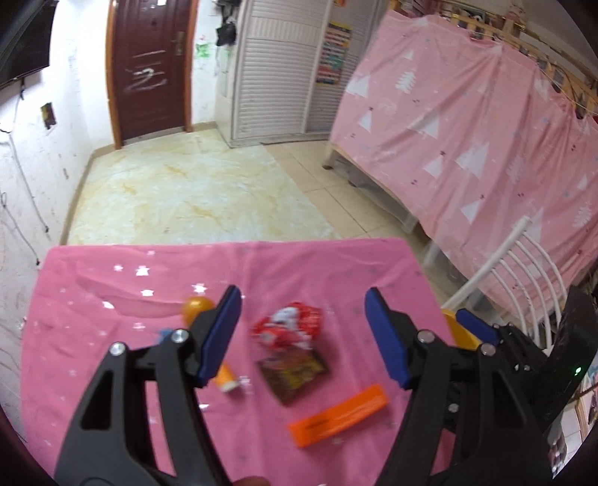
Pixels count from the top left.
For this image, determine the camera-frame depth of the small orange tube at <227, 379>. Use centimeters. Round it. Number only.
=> 16
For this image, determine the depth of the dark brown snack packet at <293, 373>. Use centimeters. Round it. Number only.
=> 18
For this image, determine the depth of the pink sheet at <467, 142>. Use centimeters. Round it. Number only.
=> 98
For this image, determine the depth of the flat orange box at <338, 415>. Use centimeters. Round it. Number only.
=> 15
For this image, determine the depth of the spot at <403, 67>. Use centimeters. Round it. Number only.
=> 112
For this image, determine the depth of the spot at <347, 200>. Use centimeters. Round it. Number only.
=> 171
